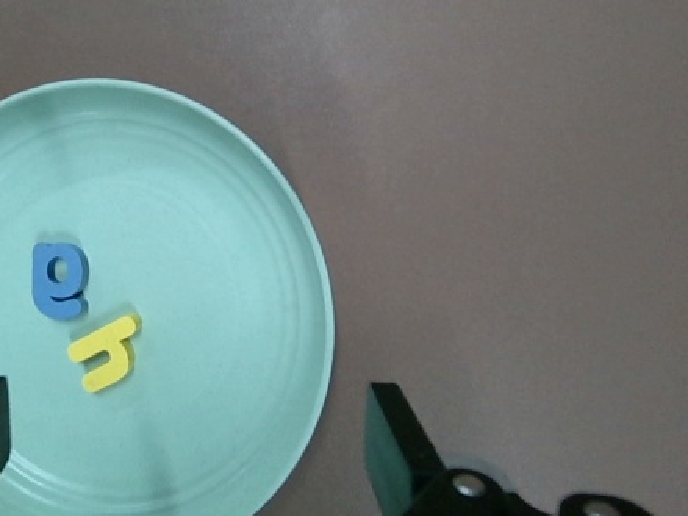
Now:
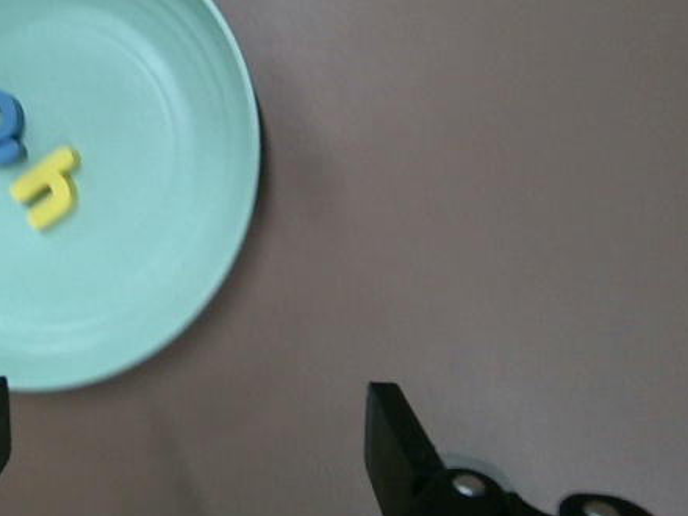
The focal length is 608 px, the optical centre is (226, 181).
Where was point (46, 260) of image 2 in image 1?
[96, 420]
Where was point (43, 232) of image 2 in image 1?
[95, 394]
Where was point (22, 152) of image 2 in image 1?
[83, 308]
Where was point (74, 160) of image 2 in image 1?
[136, 328]
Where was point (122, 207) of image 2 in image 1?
[180, 379]
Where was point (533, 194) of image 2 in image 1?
[609, 428]
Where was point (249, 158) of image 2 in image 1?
[320, 366]
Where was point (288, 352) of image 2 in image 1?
out of view
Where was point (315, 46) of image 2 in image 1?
[396, 240]
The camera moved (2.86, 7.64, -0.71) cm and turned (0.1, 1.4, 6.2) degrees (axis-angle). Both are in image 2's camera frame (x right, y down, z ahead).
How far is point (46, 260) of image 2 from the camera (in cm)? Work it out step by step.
Match in image 1: (96, 420)
Lens distortion: small
Without the rotation = (96, 420) rotated by (-0.1, -1.4, -6.2) degrees = (107, 436)
Shift in y = 436 - 260 = 176 px
Pixels from centre = 436 - 181 = 255 px
Depth = (focal length · move down - pixels from centre · move ahead) / shift = (608 · 7.64 - 255 · (-0.71)) / 176 = (4645.12 - (-181.05)) / 176 = 4826.17 / 176 = 27.4 cm
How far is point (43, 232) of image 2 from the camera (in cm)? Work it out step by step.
Match in image 1: (95, 394)
Lens distortion: small
Without the rotation = (95, 394) rotated by (-0.1, -1.4, -6.2) degrees = (103, 410)
Shift in y = 410 - 232 = 178 px
Pixels from centre = 410 - 181 = 229 px
Depth = (focal length · move down - pixels from centre · move ahead) / shift = (608 · 7.64 - 229 · (-0.71)) / 178 = (4645.12 - (-162.59)) / 178 = 4807.71 / 178 = 27.0 cm
